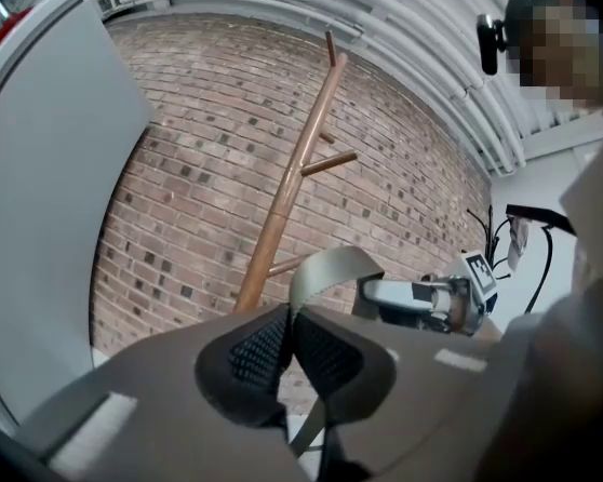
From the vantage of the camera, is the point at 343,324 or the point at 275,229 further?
the point at 275,229

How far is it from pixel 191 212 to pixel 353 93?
38.35 inches

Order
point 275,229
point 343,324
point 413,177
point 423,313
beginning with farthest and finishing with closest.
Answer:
1. point 413,177
2. point 275,229
3. point 423,313
4. point 343,324

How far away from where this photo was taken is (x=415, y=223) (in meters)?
0.758

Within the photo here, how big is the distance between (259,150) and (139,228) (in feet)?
1.781

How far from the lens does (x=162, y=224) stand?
465 millimetres

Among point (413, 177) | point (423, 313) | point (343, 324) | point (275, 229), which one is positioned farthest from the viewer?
point (413, 177)

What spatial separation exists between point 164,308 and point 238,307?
0.505 m

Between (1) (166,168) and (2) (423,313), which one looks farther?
(1) (166,168)

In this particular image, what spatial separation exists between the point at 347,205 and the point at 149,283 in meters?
0.828

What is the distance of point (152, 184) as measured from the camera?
44.4 cm

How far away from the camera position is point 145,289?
0.451m

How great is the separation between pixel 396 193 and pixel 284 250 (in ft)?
1.960

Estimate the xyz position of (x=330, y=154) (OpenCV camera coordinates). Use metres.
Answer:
(0.124, -0.362, 0.621)

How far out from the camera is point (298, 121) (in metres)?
0.581

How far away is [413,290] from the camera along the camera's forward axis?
0.503 ft

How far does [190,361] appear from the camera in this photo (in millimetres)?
39

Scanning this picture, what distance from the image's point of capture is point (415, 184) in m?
0.758

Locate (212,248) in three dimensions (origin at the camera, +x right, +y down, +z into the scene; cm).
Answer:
(-30.7, 2.8, 51.8)

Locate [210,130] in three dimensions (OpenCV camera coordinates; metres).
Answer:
(-0.351, -0.426, 0.490)

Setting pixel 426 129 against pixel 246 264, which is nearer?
pixel 246 264

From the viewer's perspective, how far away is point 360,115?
0.661m

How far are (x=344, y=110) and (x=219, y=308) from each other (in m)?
1.014
